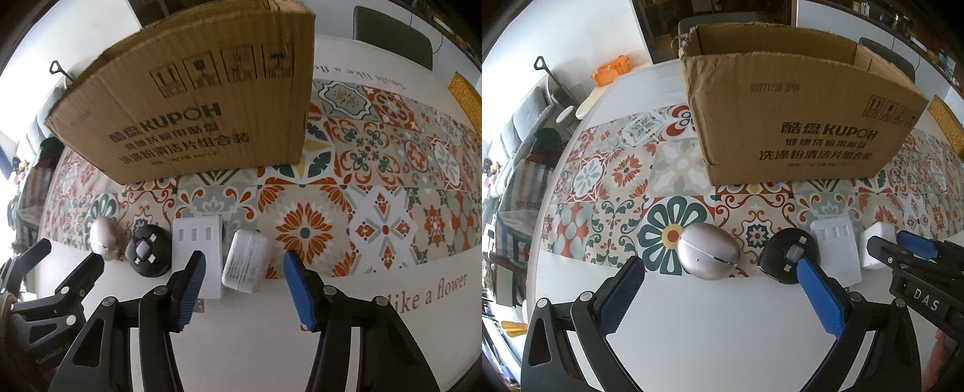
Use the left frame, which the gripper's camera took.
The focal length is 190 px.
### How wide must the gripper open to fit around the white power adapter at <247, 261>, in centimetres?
2.9 centimetres, roughly.

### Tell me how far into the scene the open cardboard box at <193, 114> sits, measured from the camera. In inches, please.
4.6 inches, roughly.

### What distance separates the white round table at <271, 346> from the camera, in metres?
Close to 0.135 metres.

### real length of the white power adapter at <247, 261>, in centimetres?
Around 4.3 centimetres, longest side.

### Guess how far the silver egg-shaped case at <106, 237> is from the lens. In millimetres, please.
Around 169 millimetres.

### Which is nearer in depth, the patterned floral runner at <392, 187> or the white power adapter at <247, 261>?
The white power adapter is the nearer one.

